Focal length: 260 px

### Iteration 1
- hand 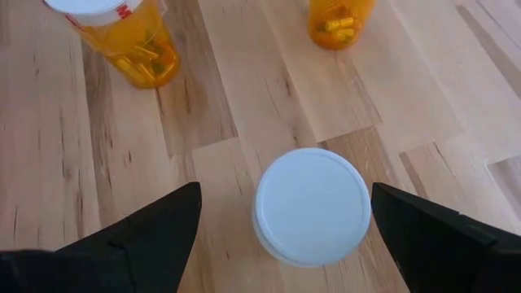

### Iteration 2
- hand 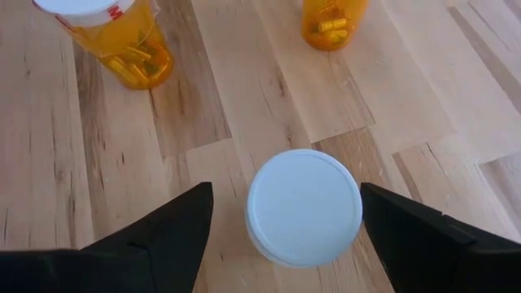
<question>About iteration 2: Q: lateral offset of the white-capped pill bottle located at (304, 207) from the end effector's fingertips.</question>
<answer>right by 0.1 cm</answer>
